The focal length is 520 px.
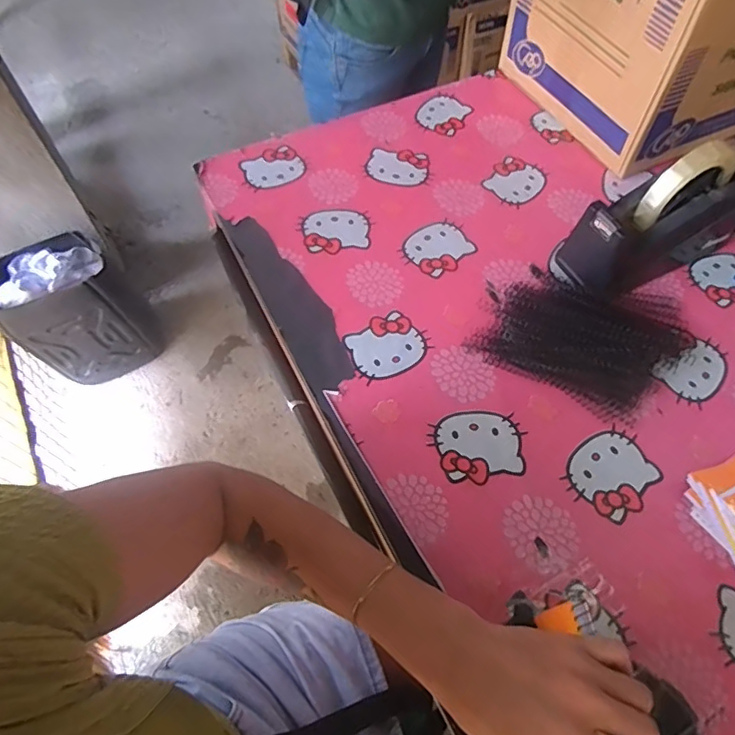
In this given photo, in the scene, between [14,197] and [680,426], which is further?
[14,197]

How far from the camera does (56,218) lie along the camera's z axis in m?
1.41

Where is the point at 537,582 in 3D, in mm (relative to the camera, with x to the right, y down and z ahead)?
(143, 181, 416)

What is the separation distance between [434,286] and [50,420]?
4.433ft

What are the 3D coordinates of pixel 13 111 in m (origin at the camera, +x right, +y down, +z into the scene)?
(-0.753, -0.541, 1.179)

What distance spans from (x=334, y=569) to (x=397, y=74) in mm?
899

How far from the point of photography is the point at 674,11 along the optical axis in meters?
0.55

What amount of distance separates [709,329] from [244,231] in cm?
54.4

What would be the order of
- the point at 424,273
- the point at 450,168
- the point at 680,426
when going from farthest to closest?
the point at 450,168
the point at 424,273
the point at 680,426

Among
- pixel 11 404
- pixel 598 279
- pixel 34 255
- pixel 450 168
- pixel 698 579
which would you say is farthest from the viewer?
pixel 34 255

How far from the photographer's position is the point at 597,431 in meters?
0.49

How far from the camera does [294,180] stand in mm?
699

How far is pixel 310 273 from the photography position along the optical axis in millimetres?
604

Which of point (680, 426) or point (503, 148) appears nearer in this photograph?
point (680, 426)

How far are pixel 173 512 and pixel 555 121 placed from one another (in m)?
0.73

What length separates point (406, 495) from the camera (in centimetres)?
46.0

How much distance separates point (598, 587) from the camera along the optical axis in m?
0.41

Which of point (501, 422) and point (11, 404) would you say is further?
point (11, 404)

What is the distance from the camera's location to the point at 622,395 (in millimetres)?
499

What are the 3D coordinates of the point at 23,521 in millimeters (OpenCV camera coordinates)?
(-151, 68, 230)

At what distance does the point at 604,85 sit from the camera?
651mm

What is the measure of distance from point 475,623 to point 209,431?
131.2 cm

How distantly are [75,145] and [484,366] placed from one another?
234.8 cm
